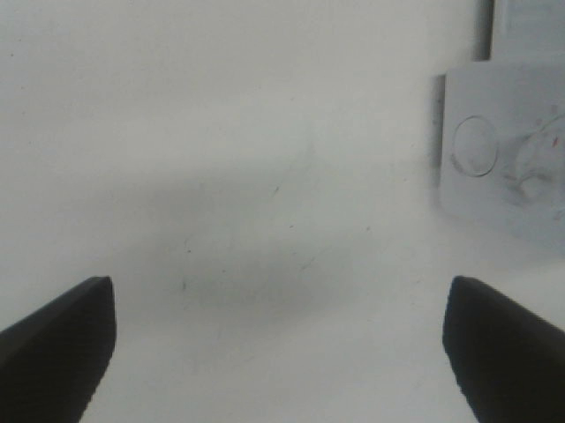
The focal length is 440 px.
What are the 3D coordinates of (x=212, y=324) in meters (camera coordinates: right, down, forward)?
(-0.045, 0.084, 0.287)

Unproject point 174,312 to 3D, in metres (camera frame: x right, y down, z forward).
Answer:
(-0.067, 0.073, 0.275)

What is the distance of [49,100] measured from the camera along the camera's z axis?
8.79 inches

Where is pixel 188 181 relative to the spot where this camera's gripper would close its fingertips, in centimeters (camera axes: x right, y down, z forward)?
(-5.5, -3.9, 13.7)

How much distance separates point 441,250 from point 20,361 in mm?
313

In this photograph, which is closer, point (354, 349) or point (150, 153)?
point (150, 153)

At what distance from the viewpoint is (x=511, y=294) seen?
0.382 meters

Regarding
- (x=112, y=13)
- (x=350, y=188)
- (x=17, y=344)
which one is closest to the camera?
(x=17, y=344)

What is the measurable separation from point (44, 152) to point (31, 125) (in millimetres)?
14

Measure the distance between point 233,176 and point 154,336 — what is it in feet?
0.363

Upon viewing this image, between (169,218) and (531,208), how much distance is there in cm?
20.1

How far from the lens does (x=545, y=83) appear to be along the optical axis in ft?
0.723

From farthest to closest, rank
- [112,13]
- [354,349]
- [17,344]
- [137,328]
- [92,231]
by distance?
[354,349] > [137,328] > [92,231] > [112,13] > [17,344]

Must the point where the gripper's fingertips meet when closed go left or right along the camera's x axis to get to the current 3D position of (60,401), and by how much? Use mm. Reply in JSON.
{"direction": "left", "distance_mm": 46}

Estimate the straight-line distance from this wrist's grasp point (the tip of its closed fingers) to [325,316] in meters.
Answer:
0.207

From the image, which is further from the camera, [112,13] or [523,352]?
[112,13]

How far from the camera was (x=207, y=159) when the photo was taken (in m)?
0.258

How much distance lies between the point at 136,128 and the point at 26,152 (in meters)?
0.055

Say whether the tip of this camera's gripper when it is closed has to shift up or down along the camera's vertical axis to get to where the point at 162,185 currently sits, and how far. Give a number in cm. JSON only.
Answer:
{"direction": "up", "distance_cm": 3.7}

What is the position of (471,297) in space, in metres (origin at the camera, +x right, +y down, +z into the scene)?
(0.046, 0.025, 0.107)

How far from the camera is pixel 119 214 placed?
0.816 ft

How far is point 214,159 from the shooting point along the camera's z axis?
26.0cm

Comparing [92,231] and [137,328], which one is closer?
[92,231]

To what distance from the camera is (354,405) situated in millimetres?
349

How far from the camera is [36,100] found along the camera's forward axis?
221mm

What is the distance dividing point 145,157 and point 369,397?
10.11 inches

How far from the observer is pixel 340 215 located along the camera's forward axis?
30.0cm
